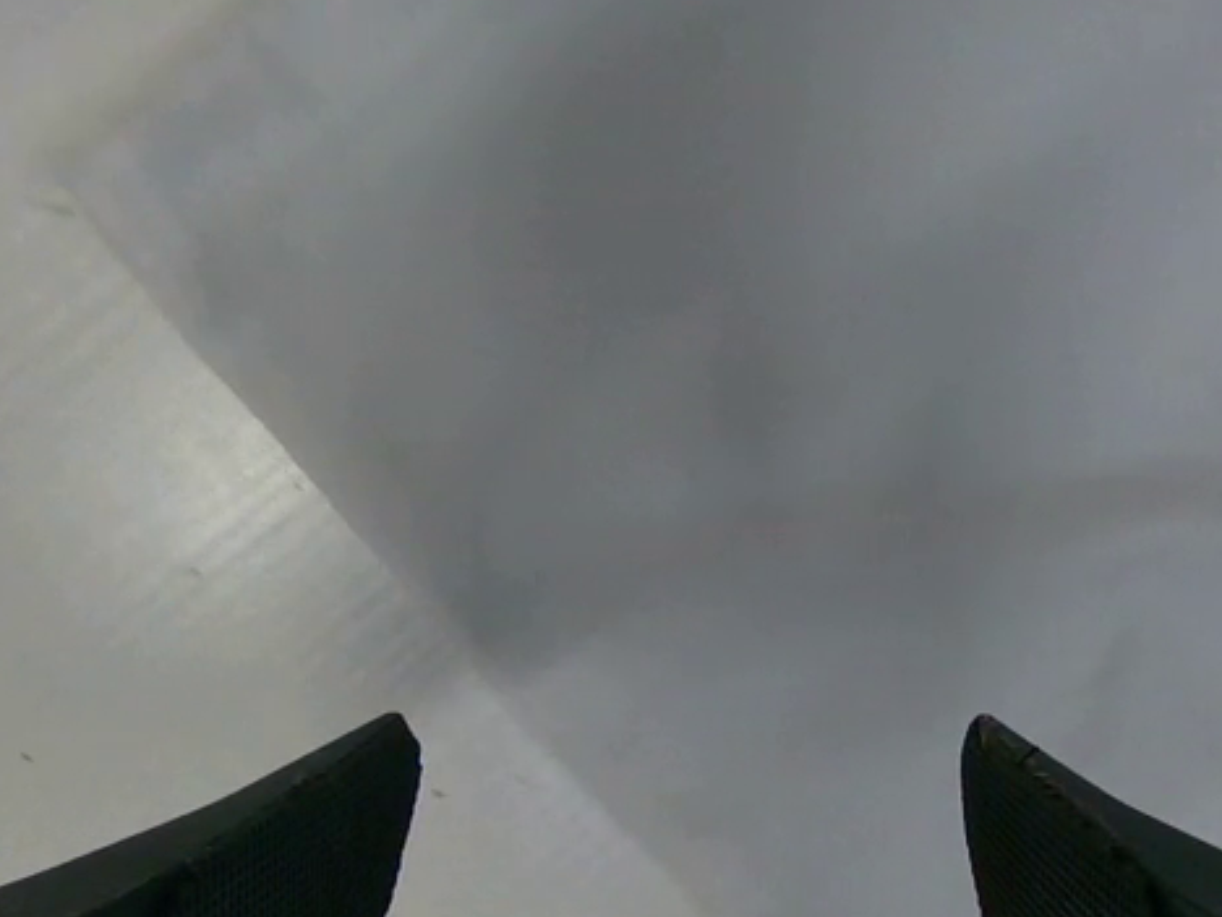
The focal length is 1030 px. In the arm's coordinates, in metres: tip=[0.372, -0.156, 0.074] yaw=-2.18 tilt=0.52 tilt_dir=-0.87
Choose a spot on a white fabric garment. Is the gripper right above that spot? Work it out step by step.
White fabric garment: pixel (836, 369)
Where the gripper would land: (651, 585)
Error right in the picture ≈ 0.036 m
Error up in the picture ≈ 0.042 m
Picture right, in the arm's axes = (cos(yaw), sin(yaw)) = (cos(-2.18), sin(-2.18)) = (-0.572, -0.820)
Picture up, in the arm's axes = (-sin(yaw), cos(yaw)) = (0.820, -0.572)
Move = error right × picture right + error up × picture up = 0.036 × (-0.572, -0.820) + 0.042 × (0.820, -0.572) = (0.014, -0.054) m
Target = tip + move = (0.372, -0.156) + (0.014, -0.054) = (0.386, -0.210) m
Distance to move = √(0.014² + (-0.054)²) = 0.056 m
Lined up (within 0.02 m)? 0.056 ≥ 0.02, so no
